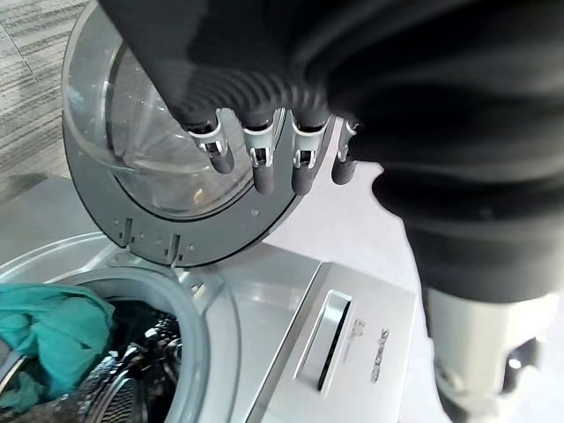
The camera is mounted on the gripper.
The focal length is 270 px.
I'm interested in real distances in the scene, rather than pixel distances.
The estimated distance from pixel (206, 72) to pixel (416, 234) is 7 cm.
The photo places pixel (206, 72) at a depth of 8 cm.
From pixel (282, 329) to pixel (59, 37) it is 70 cm.
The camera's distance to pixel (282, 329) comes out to 32 cm.
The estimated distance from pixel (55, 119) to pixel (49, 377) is 53 cm.
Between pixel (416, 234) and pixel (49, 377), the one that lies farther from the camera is pixel (49, 377).
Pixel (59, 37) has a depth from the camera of 54 cm.
